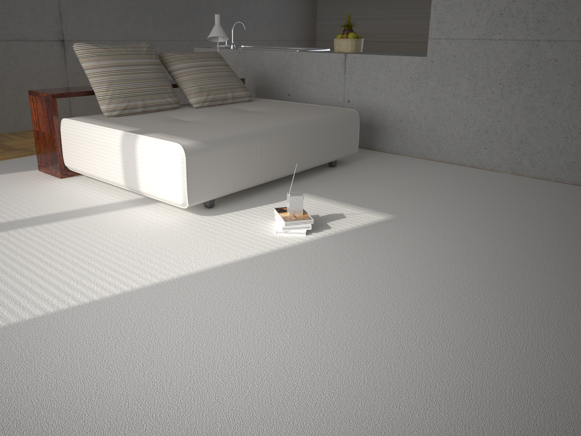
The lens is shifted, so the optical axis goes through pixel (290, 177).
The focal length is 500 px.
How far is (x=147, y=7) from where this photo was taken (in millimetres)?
7308

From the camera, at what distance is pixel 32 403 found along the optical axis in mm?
1689

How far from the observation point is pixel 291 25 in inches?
388

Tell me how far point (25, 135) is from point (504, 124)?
5.31 m

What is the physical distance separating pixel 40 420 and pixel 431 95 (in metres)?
4.30

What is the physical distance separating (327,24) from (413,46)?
2.01 meters

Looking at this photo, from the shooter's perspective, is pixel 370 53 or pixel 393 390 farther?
pixel 370 53

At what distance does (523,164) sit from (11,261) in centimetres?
409

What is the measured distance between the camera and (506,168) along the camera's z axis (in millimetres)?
4639

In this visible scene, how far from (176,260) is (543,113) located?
3387 millimetres

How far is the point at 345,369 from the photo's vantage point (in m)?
1.88

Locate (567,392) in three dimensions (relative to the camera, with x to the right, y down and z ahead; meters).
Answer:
(0.98, 0.76, 1.78)

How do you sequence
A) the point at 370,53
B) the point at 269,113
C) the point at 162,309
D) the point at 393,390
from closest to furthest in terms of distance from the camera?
the point at 393,390 → the point at 162,309 → the point at 269,113 → the point at 370,53

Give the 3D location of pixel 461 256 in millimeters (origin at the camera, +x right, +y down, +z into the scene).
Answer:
(978, 448, 2867)

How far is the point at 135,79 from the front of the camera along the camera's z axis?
4347mm

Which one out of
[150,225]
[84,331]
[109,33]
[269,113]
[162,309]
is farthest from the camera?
[109,33]

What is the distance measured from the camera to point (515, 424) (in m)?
1.63

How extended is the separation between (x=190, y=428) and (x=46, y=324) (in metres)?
0.93

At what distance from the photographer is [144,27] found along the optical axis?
7324 mm

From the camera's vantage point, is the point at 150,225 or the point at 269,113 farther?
the point at 269,113

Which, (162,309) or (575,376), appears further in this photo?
(162,309)

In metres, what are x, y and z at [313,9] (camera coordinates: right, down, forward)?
(0.47, -3.46, 10.29)

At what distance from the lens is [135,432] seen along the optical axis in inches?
61.9
